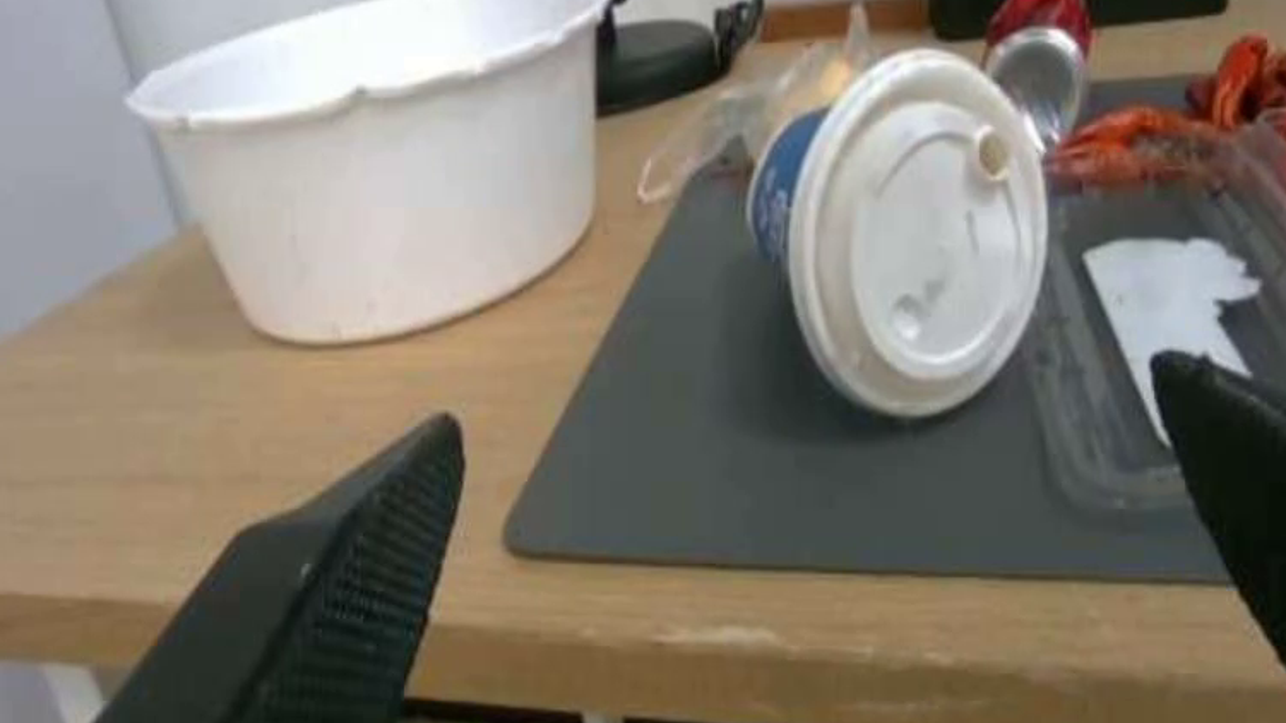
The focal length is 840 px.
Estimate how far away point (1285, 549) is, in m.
0.088
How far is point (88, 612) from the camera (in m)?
0.283
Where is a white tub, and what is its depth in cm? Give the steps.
Position in the image: (382, 161)
Edges: (195, 214), (594, 115)
Span in the image = √((594 - 195)² + (214 - 115)²) = 411 px
Physical span ≈ 18.8 cm
Depth = focal length × physical span / span in the image = 840 × 18.8 / 411 = 38.4 cm
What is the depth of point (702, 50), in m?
0.677
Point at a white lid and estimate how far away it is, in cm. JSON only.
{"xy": [918, 216], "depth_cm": 26.0}
